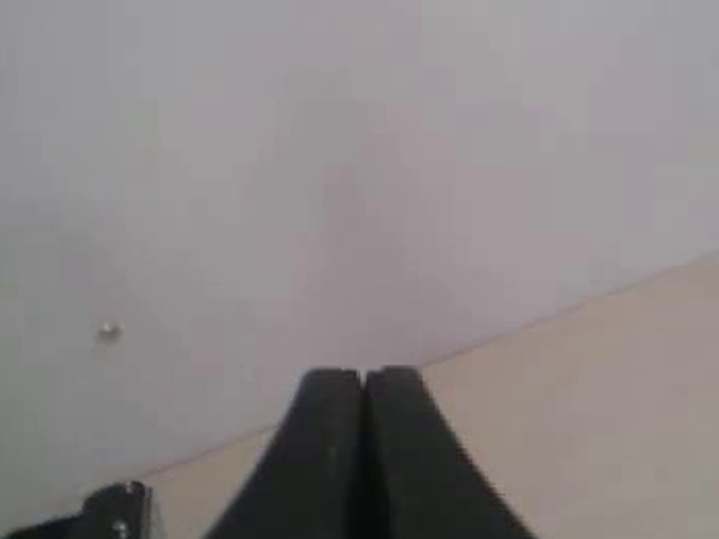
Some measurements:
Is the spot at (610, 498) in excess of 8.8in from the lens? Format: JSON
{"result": true}
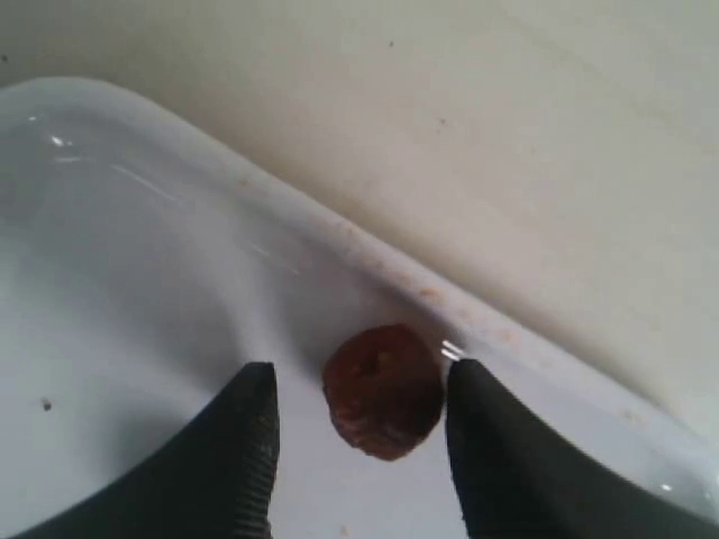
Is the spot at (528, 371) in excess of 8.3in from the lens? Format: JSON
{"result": false}
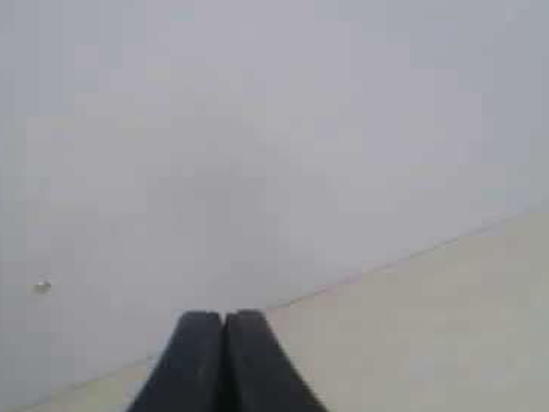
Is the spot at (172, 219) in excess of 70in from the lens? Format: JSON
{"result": false}
